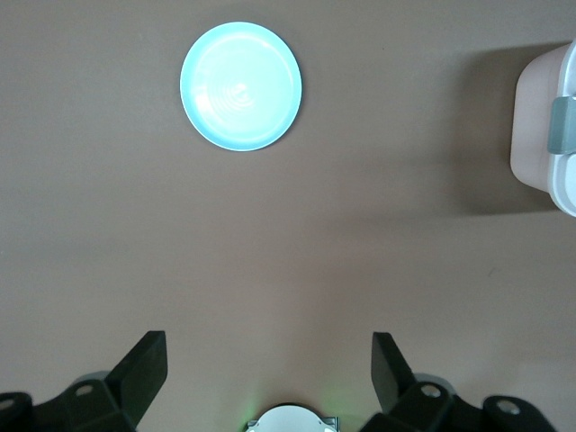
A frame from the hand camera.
<question>Please verify whether the lens is less than 30 cm from the surface at (315, 220). (yes/no)</question>
<answer>No</answer>
<question>does the box located at (539, 135) exceed 100 cm in distance from the camera
(yes/no)</question>
<answer>No</answer>
<question>So how far is the surface at (315, 220) from the box located at (539, 135)?</question>
<answer>34.0 cm</answer>
<question>does the surface at (163, 409) sit further than 40 cm away from the lens
(yes/no)</question>
<answer>Yes</answer>
<question>Distance, the surface at (490, 37) to the surface at (226, 412)?</question>
<answer>82.0 cm</answer>
